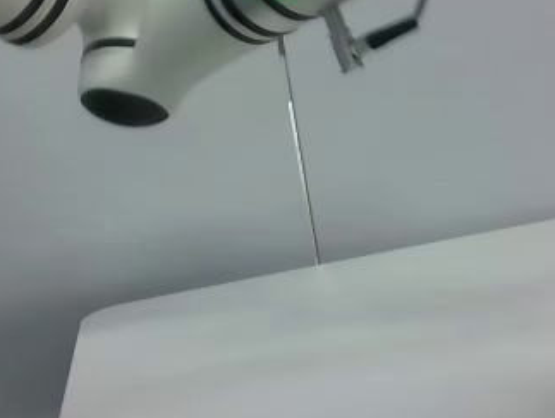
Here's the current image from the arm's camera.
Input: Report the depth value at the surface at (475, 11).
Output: 81cm
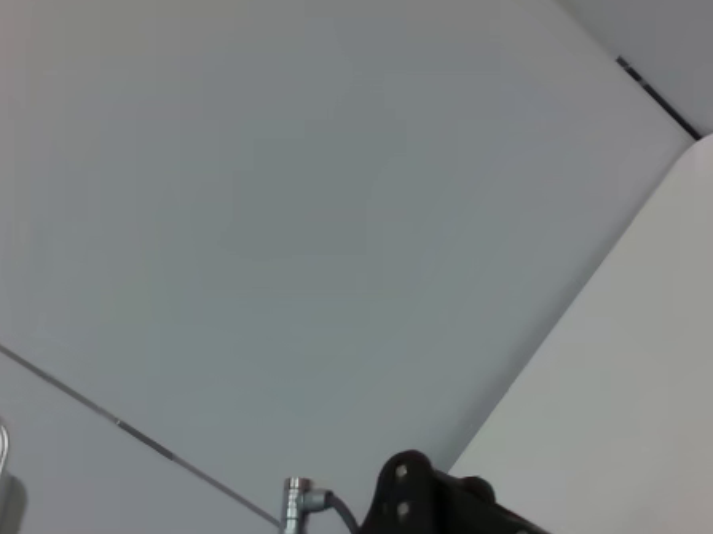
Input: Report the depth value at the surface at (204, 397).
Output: 63cm
